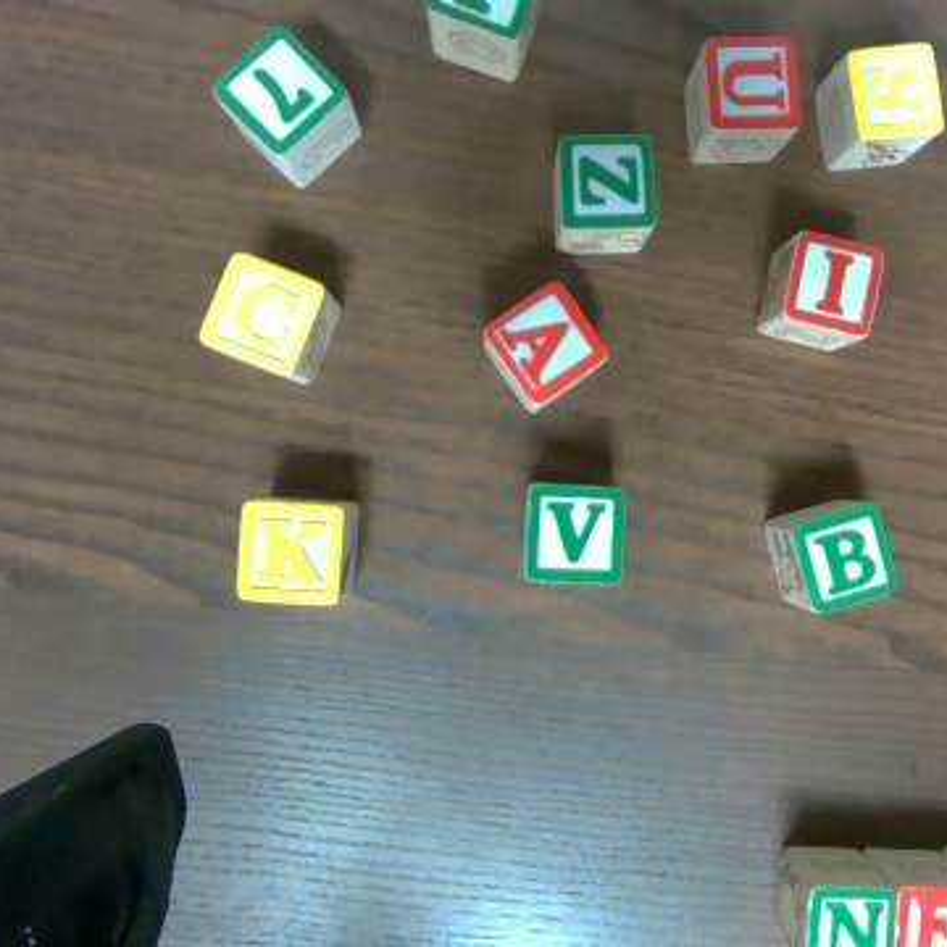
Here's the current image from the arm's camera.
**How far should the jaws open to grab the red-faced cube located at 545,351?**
I'd say 3.1 centimeters.

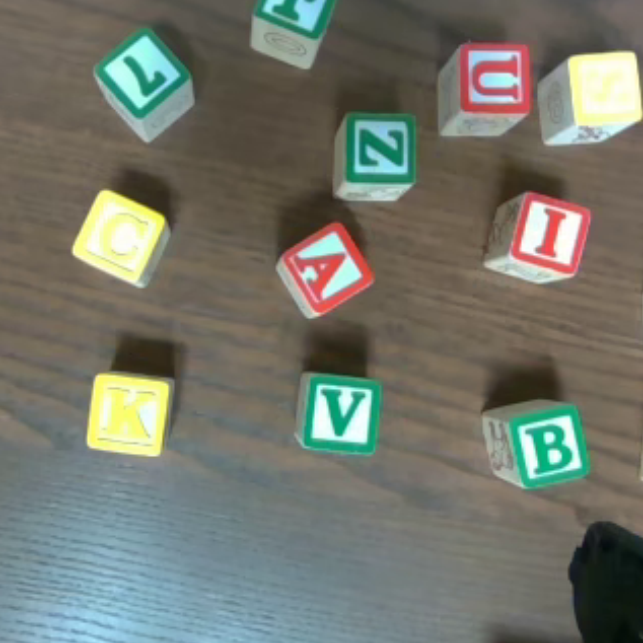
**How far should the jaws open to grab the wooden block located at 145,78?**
I'd say 3.7 centimeters.

